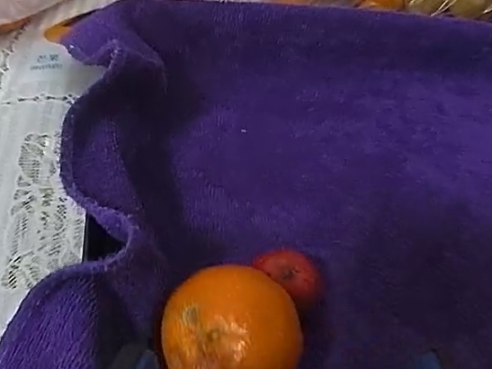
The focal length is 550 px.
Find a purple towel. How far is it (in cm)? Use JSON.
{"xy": [485, 203], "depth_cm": 23.8}
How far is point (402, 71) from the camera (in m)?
0.273
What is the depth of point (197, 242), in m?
0.204
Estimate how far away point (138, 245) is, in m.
0.151
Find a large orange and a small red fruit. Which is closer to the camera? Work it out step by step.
Large orange: at (230, 325), depth ≈ 15.0 cm
Small red fruit: at (290, 268), depth ≈ 18.1 cm
Comparison: 15.0 < 18.1
Answer: large orange
